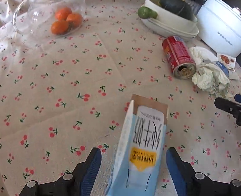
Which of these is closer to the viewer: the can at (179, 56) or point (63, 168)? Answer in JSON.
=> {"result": "point (63, 168)"}
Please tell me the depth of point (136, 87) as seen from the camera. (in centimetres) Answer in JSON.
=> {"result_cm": 20.9}
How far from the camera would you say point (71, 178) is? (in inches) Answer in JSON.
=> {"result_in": 2.6}
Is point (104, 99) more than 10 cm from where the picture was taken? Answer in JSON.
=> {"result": true}
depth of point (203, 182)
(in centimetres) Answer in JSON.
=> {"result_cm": 5.5}
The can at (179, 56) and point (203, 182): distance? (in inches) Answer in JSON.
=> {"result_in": 8.4}
